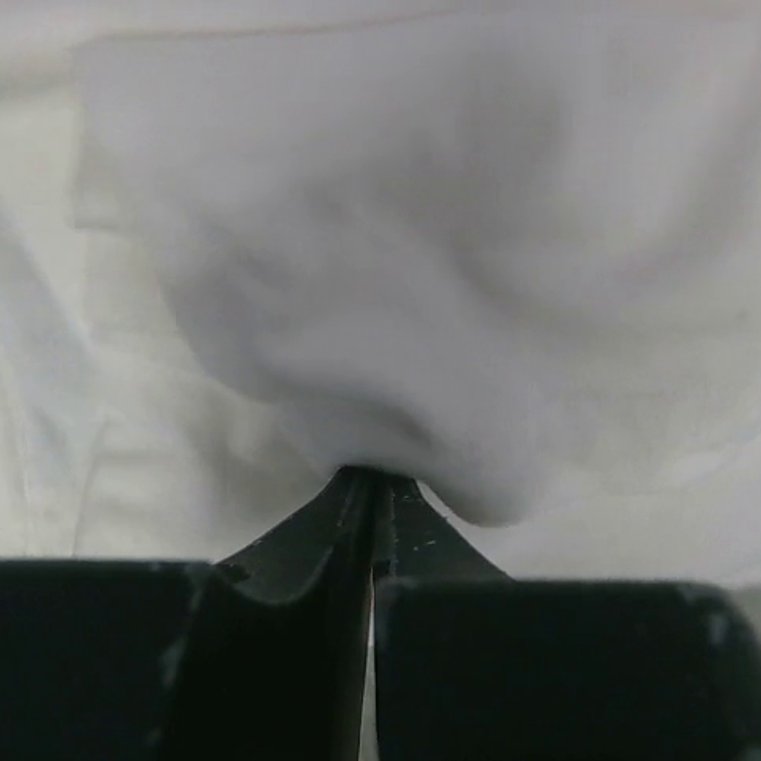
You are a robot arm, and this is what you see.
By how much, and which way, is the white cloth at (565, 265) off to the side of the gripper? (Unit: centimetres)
Right 4.0 cm.
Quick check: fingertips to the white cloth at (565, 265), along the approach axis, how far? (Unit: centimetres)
2.2 cm.
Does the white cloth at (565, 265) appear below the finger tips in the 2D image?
No.
